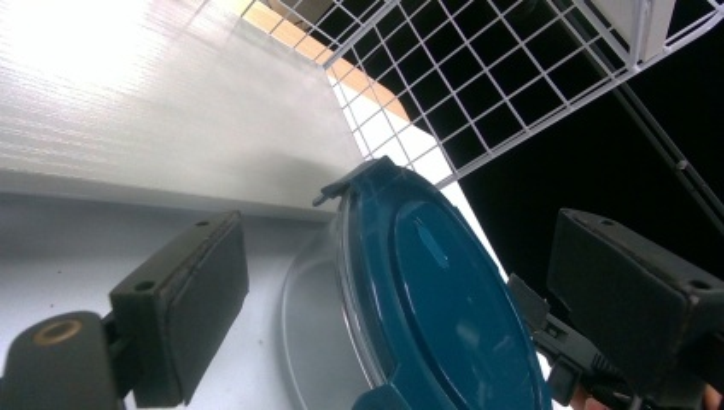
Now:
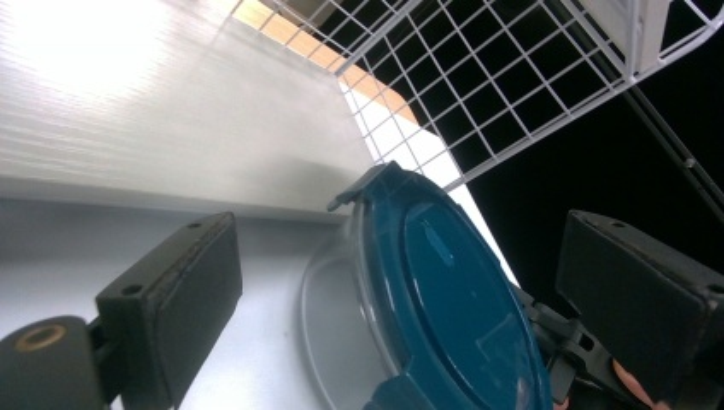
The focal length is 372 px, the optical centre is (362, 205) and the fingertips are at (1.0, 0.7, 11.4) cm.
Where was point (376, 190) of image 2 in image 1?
[363, 187]
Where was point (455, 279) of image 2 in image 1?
[449, 282]
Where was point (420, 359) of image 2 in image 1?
[407, 367]
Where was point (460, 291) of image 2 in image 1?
[454, 296]
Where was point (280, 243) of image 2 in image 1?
[262, 242]
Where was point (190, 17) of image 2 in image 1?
[171, 2]
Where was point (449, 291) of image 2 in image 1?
[442, 293]
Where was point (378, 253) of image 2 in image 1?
[364, 254]
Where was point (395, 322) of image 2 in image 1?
[381, 328]
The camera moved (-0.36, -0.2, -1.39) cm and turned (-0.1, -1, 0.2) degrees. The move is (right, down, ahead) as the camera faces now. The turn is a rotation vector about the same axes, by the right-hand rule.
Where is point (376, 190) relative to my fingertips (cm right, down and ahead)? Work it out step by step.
Same point in image 1: (363, 187)
Lens distortion: small
Without the rotation = (363, 187) rotated by (0.1, 1, -0.2) degrees = (369, 186)
Shift in x = 369 - 376 = -7 px, too small to triangulate
Depth by eye ~ 16.7 cm
Right of the camera = (x - centre x) * depth / focal length = (376 - 362) * 16.7 / 372 = 0.6 cm
Down from the camera = (y - centre y) * depth / focal length = (190 - 205) * 16.7 / 372 = -0.7 cm
Offset = (right, down, depth) - fingertips = (0.6, -0.7, 16.7) - (1.0, 0.7, 11.4) = (-0.4, -1.4, 5.3) cm
Between the fingers? no
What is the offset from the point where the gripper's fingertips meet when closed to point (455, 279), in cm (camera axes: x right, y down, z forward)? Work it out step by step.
Same point in image 1: (449, 282)
Lens distortion: small
Without the rotation = (449, 282) rotated by (0.1, 1, -0.2) degrees = (456, 281)
Shift in y = 281 - 279 = 2 px, too small to triangulate
Depth by eye ~ 17.4 cm
Right of the camera = (x - centre x) * depth / focal length = (455 - 362) * 17.4 / 372 = 4.3 cm
Down from the camera = (y - centre y) * depth / focal length = (279 - 205) * 17.4 / 372 = 3.5 cm
Offset = (right, down, depth) - fingertips = (4.3, 3.5, 17.4) - (1.0, 0.7, 11.4) = (3.3, 2.8, 6.0) cm
Between the fingers? no
